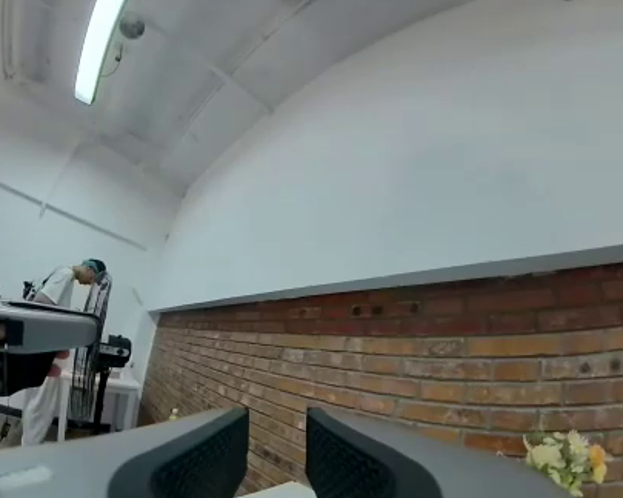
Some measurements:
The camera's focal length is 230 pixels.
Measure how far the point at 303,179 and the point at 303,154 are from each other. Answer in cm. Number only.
20

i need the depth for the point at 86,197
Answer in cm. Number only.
195

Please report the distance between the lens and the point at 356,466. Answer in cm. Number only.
6

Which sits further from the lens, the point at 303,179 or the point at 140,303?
point at 140,303

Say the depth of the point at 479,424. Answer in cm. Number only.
41

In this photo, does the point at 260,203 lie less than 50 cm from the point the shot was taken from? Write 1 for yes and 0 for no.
0

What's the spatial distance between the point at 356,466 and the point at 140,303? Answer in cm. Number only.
289

